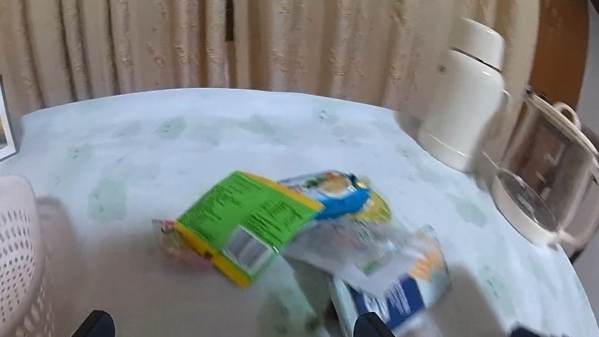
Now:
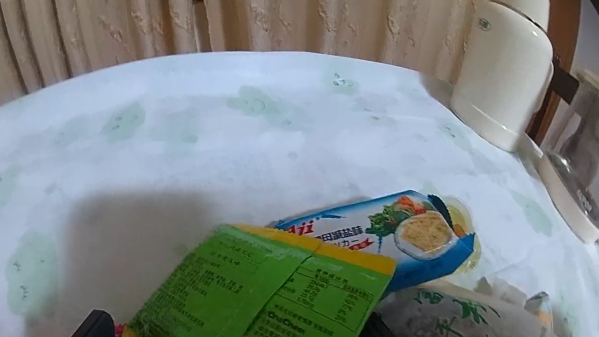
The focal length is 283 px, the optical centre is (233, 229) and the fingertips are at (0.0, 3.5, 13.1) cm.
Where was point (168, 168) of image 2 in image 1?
[200, 156]
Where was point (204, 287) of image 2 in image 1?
[222, 202]
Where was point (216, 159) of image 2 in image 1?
[228, 155]
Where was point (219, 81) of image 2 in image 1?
[237, 109]
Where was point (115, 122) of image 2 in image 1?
[165, 128]
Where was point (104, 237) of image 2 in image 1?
[158, 186]
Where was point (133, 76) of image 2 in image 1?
[178, 98]
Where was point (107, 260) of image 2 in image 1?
[159, 196]
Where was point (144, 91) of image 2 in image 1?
[185, 110]
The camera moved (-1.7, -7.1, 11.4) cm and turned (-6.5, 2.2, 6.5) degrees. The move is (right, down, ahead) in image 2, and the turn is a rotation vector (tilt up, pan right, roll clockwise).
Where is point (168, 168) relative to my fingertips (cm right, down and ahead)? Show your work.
In image 1: (200, 156)
Lens distortion: small
Corrected for the turn = (200, 156) rotated by (6.5, -2.2, -6.5) degrees = (177, 125)
Shift in y = 125 - 168 = -43 px
Pixels from centre = 125 - 229 = -104 px
Depth = (focal length * move down - pixels from centre * move ahead) / shift = (283 * (-7.1) - (-104) * 11.4) / (-43) = (-2009.3 - (-1185.6)) / (-43) = -823.7 / (-43) = 19.2 cm
Right of the camera ~ -4.5 cm
Down from the camera ~ -4.3 cm
From the fingertips = (right, down, depth) - fingertips = (-4.5, -4.3, 19.2) - (0.0, 3.5, 13.1) = (-4.5, -7.8, 6.1) cm
Between the fingers? no
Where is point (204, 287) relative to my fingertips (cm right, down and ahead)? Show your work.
In image 1: (222, 202)
Lens distortion: small
Corrected for the turn = (222, 202) rotated by (6.5, -2.2, -6.5) degrees = (206, 171)
Shift in y = 171 - 287 = -116 px
Pixels from centre = 171 - 229 = -58 px
Depth = (focal length * move down - pixels from centre * move ahead) / shift = (283 * (-7.1) - (-58) * 11.4) / (-116) = (-2009.3 - (-661.2)) / (-116) = -1348.1 / (-116) = 11.6 cm
Right of the camera = (x - centre x) * depth / focal length = (204 - 233) * 11.6 / 283 = -1.2 cm
Down from the camera = (y - centre y) * depth / focal length = (287 - 229) * 11.6 / 283 = 2.4 cm
From the fingertips = (right, down, depth) - fingertips = (-1.2, 2.4, 11.6) - (0.0, 3.5, 13.1) = (-1.2, -1.1, -1.5) cm
Between the fingers? maybe
